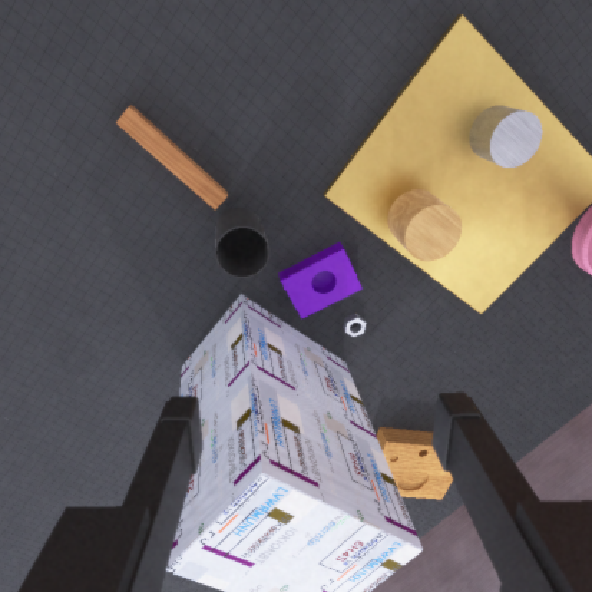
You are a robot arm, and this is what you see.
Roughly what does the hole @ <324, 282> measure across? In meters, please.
About 0.023 metres.
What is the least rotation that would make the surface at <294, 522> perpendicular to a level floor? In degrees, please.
About 90°.
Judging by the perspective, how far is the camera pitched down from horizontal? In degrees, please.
About 62°.
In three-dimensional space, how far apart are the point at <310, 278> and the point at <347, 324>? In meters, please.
About 0.069 metres.
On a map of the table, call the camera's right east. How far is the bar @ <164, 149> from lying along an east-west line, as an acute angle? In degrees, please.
About 46°.
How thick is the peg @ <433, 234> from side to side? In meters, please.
About 0.048 metres.
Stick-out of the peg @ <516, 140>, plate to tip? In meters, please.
About 0.037 metres.
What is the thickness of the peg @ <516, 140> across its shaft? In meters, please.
About 0.042 metres.
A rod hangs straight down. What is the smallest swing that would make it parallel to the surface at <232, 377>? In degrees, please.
About 0°.
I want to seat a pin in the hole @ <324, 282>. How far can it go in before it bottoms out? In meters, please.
About 0.014 metres.
